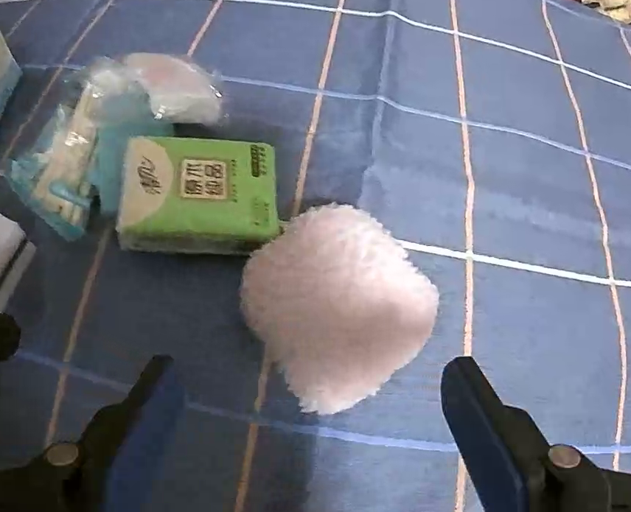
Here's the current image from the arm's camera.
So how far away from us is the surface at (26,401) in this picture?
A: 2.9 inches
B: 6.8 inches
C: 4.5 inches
B
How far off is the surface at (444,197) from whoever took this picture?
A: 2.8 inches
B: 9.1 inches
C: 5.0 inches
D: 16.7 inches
B
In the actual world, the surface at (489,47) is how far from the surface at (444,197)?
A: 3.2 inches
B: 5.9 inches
B
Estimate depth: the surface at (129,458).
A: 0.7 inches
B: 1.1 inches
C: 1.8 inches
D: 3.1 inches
D
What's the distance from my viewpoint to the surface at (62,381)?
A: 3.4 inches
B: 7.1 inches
B
